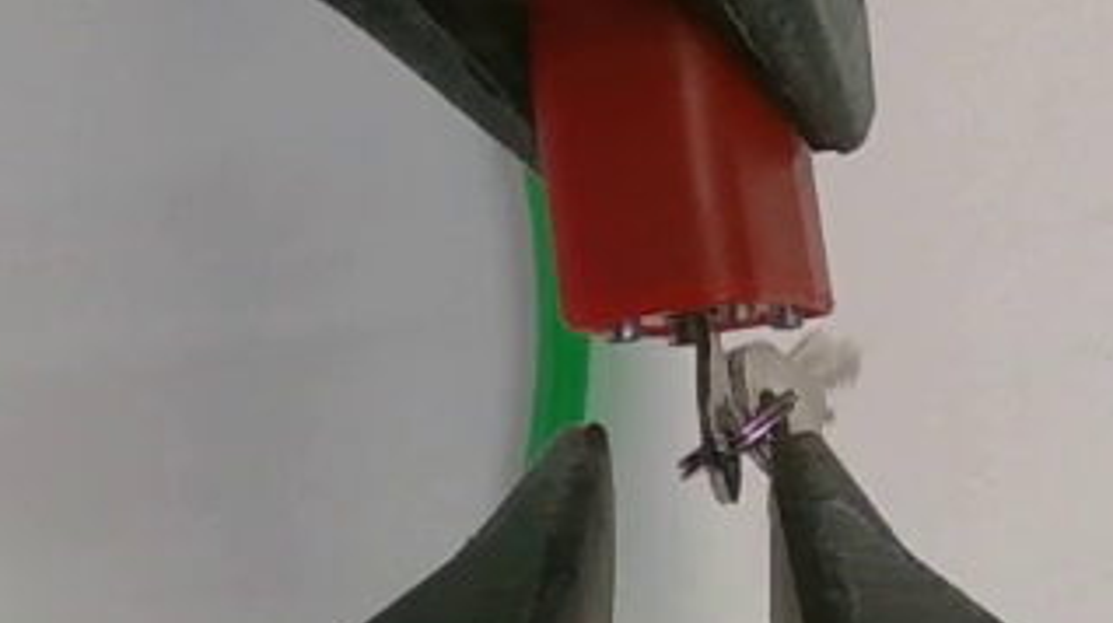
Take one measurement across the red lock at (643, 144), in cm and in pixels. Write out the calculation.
True size ≈ 2.2 cm
Edges: (544, 159), (790, 124)
Apparent size = √((790 - 544)² + (159 - 124)²) = 248 px
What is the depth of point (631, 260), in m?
0.122
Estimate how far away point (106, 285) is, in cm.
38.8
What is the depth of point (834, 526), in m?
0.114
